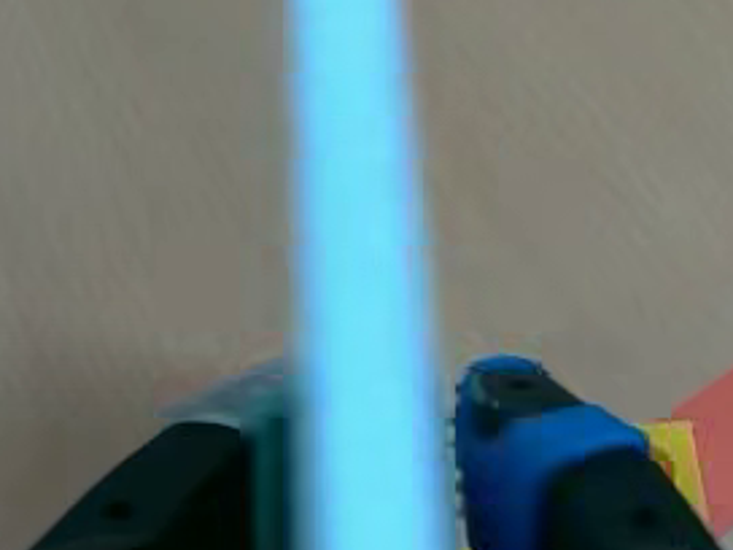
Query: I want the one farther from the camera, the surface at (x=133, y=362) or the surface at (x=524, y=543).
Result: surface at (x=133, y=362)
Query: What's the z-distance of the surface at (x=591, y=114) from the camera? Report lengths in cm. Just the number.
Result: 19.1
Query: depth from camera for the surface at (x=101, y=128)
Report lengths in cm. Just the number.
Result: 18.6
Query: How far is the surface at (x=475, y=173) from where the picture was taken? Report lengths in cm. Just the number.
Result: 18.4
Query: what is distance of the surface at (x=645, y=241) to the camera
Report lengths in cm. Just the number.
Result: 17.9
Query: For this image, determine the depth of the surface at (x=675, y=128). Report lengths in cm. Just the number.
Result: 19.1
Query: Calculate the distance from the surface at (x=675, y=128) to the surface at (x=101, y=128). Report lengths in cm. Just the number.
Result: 10.0
